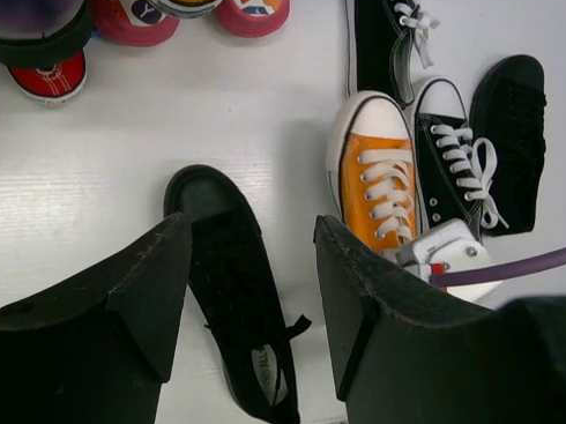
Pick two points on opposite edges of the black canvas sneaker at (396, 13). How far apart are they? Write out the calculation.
Physical span ≈ 9.2 cm
Opposite edges: (348, 15), (428, 13)
Span in pixels = √((428 − 348)² + (15 − 13)²) = 80 px
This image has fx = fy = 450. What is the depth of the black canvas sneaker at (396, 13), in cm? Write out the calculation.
Depth = focal length × physical span / span in pixels = 450 × 9.2 / 80 = 51.8 cm
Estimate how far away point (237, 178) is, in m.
0.47
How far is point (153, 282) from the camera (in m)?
0.10
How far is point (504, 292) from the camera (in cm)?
56.9
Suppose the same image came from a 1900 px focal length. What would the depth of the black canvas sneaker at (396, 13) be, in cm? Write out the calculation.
Depth = focal length × physical span / span in pixels = 1900 × 9.2 / 80 = 218.5 cm
